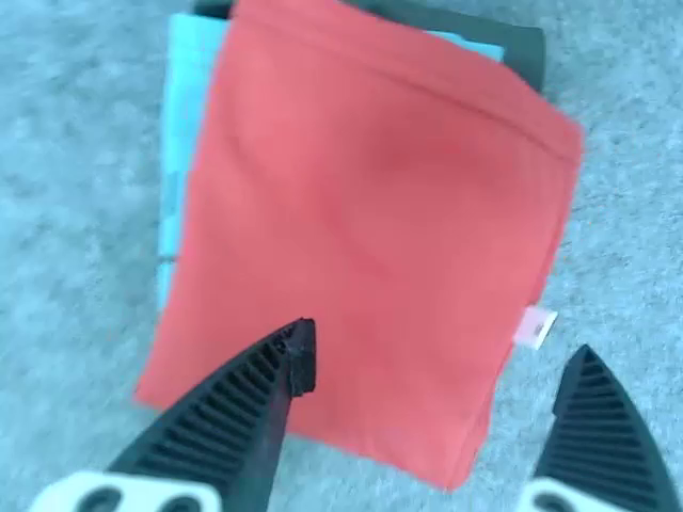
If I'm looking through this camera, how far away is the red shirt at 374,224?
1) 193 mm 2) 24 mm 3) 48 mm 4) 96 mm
1
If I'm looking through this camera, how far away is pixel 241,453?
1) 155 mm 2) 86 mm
2
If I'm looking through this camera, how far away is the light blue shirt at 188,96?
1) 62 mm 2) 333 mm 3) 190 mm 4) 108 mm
3
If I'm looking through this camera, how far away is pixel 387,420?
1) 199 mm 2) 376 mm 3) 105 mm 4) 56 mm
1
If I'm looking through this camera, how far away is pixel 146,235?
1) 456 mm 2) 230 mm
2
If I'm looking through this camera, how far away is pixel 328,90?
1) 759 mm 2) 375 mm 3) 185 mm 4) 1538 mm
3
